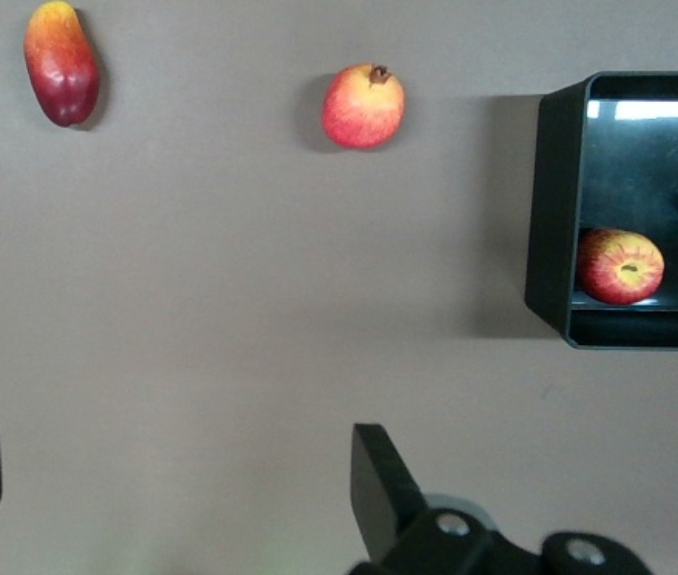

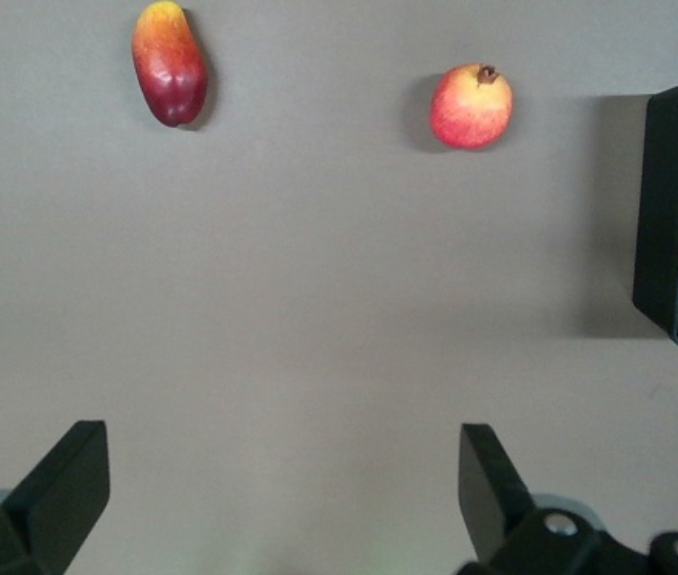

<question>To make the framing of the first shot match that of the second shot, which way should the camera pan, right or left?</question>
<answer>left</answer>
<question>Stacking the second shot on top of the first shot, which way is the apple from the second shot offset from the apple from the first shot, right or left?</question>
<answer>right</answer>
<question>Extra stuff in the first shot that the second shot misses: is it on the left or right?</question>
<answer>right</answer>
